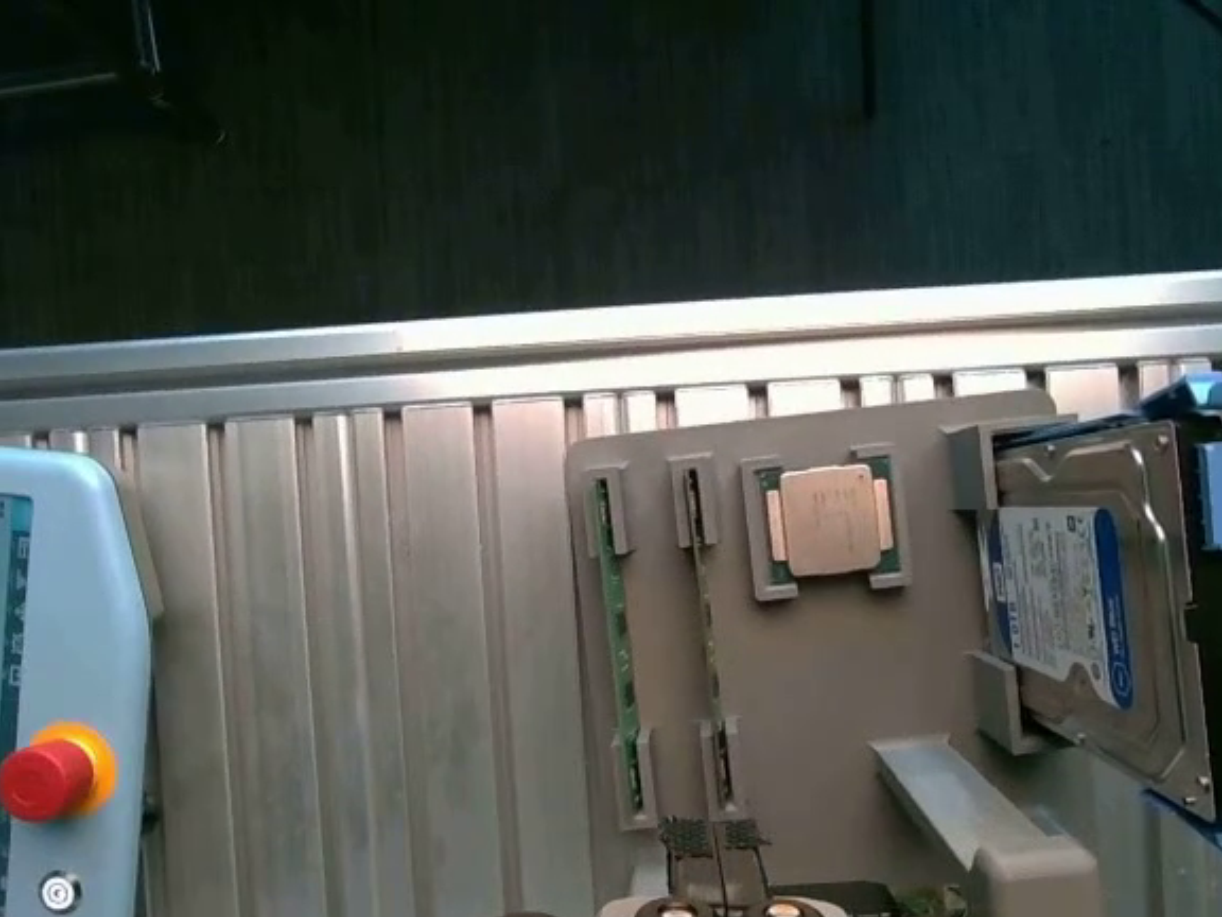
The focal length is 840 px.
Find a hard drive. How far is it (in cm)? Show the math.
Pixel: (1133, 616)
Opposite edges: (1123, 422), (1146, 786)
Apparent size = √((1146 - 1123)² + (786 - 422)²) = 365 px
Real size ≈ 10.2 cm
Distance = focal length × real size / apparent size = 840 × 10.2 / 365 = 23.5 cm
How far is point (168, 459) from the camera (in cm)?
36.5
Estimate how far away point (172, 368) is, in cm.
36.5
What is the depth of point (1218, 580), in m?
0.203
